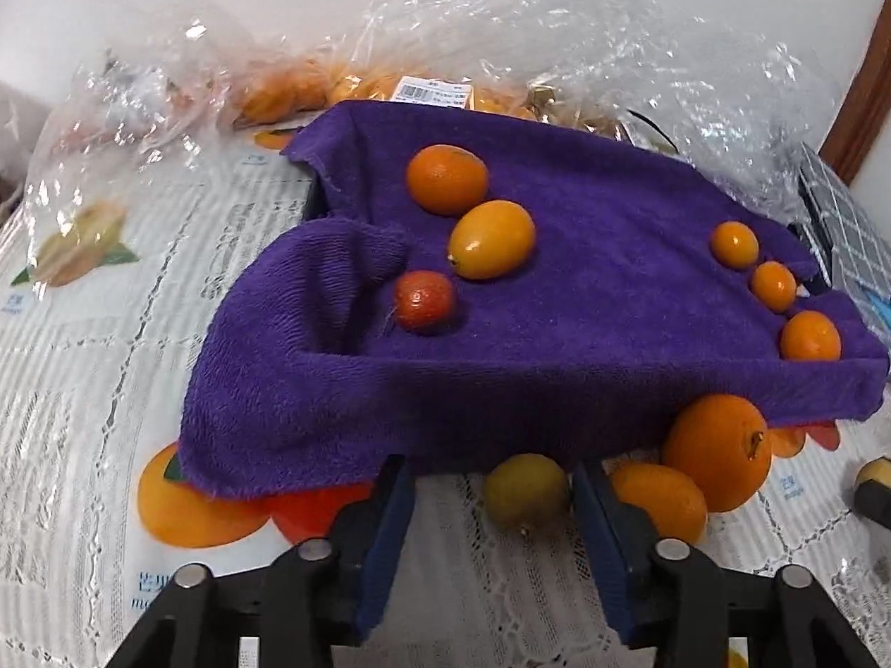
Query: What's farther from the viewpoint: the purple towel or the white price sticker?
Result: the white price sticker
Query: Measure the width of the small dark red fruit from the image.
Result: 0.8 in
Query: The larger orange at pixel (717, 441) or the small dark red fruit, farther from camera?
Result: the small dark red fruit
